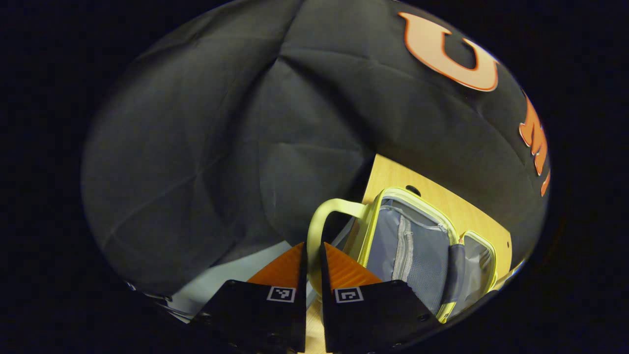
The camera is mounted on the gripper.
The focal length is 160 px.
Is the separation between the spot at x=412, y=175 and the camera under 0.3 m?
nope
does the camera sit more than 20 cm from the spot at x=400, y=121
yep
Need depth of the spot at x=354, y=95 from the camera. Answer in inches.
14.3 in
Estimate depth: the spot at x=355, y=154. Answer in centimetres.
50.6 cm
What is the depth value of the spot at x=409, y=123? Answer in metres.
0.358 m
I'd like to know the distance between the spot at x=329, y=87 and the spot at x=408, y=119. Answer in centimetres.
24.1 cm
